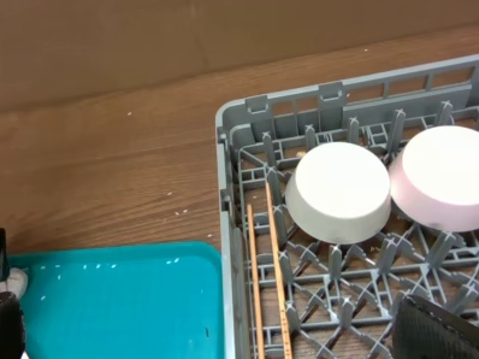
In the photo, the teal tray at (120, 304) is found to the left of the gripper.
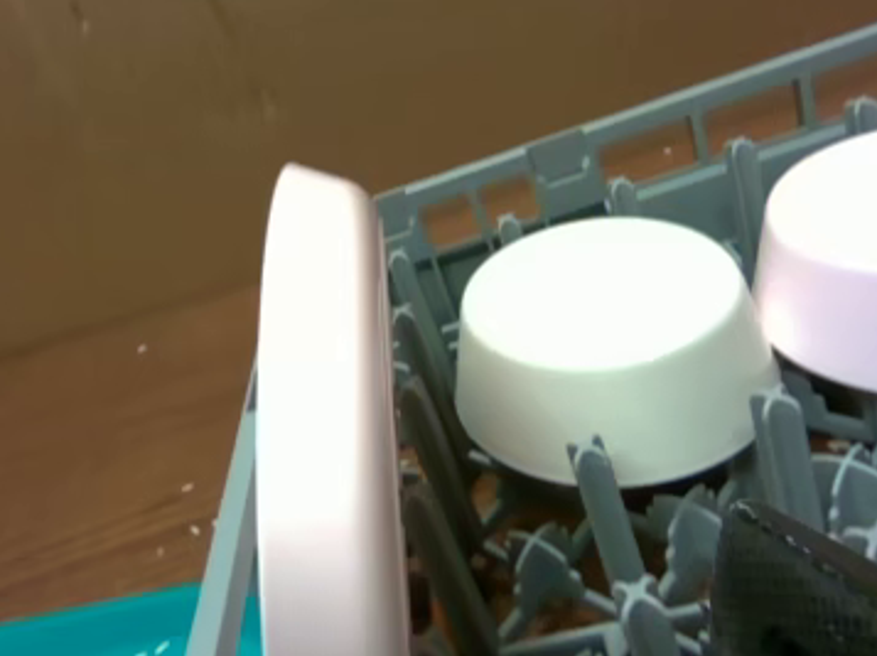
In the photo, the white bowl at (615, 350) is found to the right of the gripper.
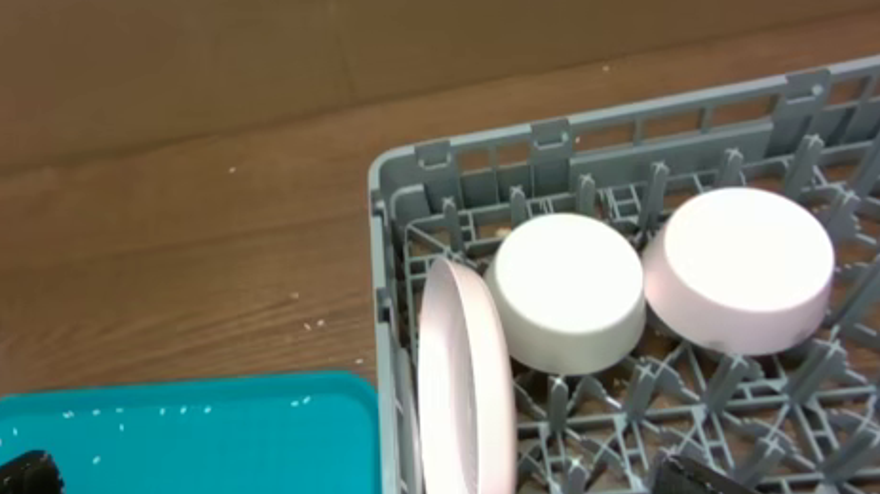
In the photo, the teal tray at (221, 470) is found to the left of the gripper.
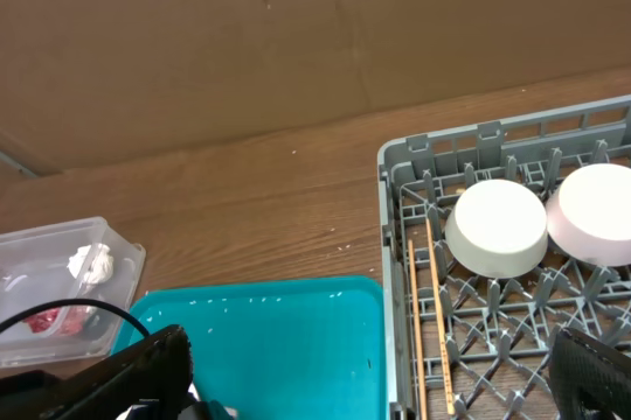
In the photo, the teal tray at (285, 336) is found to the left of the gripper.
